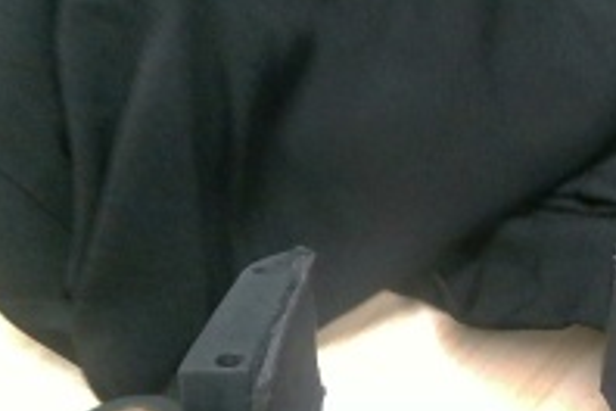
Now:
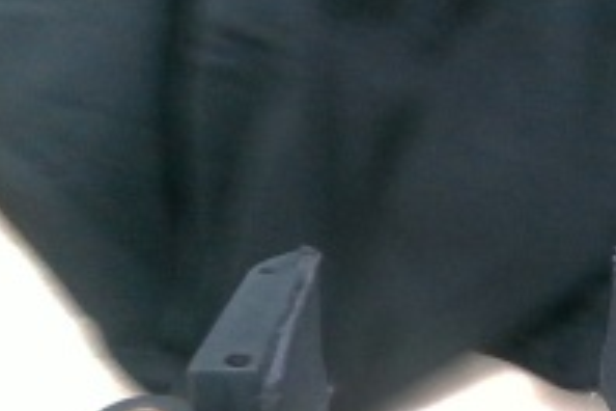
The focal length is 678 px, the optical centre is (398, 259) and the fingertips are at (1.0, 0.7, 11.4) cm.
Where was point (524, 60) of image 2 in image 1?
out of view
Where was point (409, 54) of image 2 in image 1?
out of view
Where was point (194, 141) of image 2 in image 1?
[67, 81]
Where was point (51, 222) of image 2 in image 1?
out of view
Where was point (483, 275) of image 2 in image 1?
[390, 219]
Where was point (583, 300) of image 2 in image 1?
[492, 236]
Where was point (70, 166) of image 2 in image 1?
out of view
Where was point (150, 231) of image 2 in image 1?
[42, 181]
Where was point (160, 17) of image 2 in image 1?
out of view
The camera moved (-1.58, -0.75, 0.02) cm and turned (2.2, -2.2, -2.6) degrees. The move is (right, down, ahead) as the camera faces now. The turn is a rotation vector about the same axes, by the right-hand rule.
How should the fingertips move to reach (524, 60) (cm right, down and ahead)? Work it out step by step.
Same point in image 1: out of view, so can't triangulate
Depth ~ 16.3 cm
Right of the camera = (x - centre x) * depth / focal length = (524 - 398) * 16.3 / 678 = 3.0 cm
Down from the camera = (y - centre y) * depth / focal length = (60 - 259) * 16.3 / 678 = -4.8 cm
From the fingertips = (right, down, depth) - fingertips = (3.0, -4.8, 16.3) - (1.0, 0.7, 11.4) = (2.0, -5.5, 4.9) cm
Between the fingers? no
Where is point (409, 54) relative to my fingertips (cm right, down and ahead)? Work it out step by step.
Same point in image 1: out of view, so can't triangulate
Depth ~ 15.7 cm
Right of the camera = (x - centre x) * depth / focal length = (409 - 398) * 15.7 / 678 = 0.3 cm
Down from the camera = (y - centre y) * depth / focal length = (54 - 259) * 15.7 / 678 = -4.7 cm
From the fingertips = (right, down, depth) - fingertips = (0.3, -4.7, 15.7) - (1.0, 0.7, 11.4) = (-0.7, -5.4, 4.3) cm
Between the fingers? no
